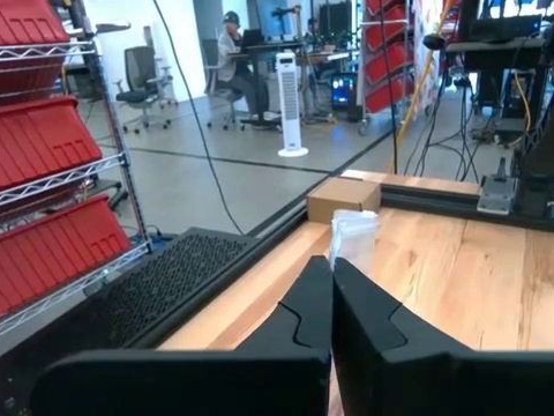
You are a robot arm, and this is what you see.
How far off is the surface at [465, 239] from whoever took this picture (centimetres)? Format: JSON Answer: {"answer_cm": 58.6}
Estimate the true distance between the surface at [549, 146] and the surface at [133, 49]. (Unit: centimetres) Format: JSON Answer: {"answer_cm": 571.4}
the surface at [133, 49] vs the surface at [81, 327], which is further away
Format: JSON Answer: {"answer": "surface at [133, 49]"}
